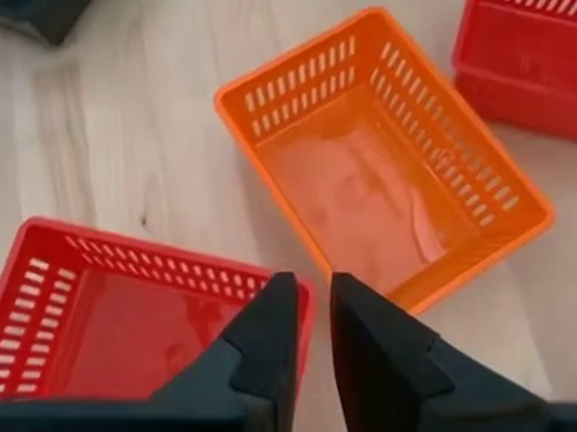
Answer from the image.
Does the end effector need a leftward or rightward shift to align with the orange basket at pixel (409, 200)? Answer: right
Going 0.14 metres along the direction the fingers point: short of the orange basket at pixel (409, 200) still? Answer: yes
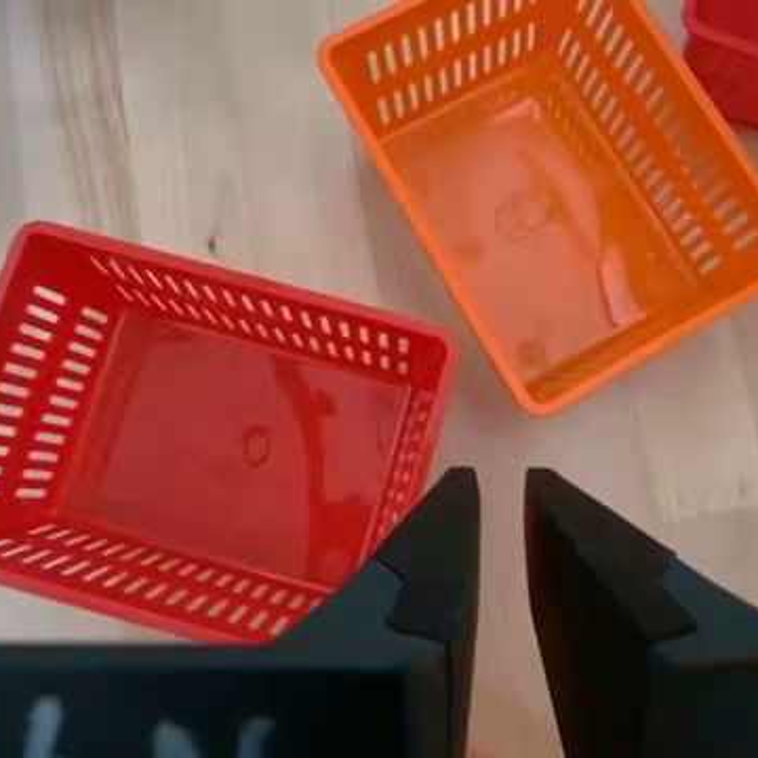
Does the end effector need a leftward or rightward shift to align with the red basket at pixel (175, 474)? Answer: left
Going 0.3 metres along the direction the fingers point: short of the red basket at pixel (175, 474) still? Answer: no
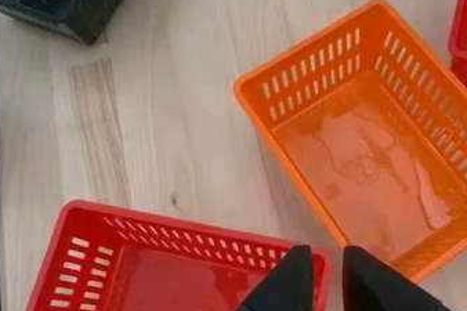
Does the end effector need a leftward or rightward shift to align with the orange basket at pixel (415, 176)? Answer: right
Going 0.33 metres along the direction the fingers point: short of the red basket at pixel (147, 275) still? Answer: no
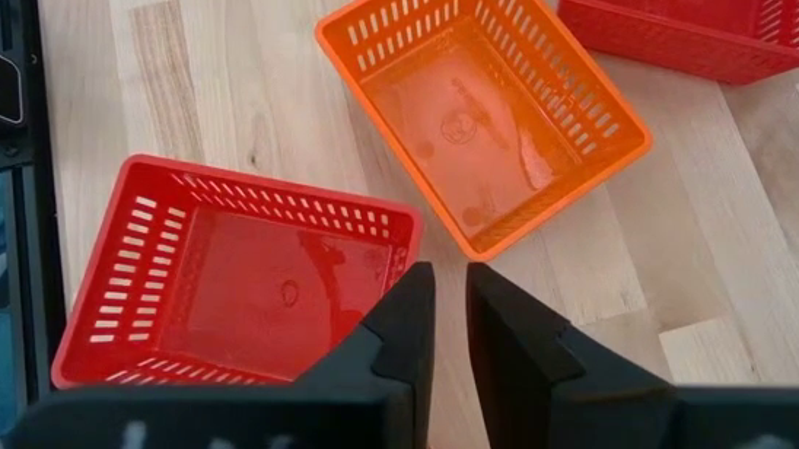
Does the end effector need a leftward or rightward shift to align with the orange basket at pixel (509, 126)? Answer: right
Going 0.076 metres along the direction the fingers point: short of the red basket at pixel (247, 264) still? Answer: yes
